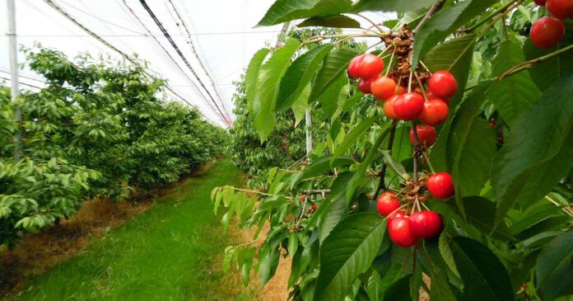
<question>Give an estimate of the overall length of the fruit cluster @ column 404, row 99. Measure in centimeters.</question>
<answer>I'd guess 7.8 centimeters.</answer>
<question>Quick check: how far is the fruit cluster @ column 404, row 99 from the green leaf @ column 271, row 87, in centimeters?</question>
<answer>That's roughly 11.5 centimeters.</answer>
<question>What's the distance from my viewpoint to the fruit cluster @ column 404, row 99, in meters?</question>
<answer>It's 0.254 meters away.</answer>
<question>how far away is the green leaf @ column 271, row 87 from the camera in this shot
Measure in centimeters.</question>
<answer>About 31.8 centimeters from the camera.</answer>
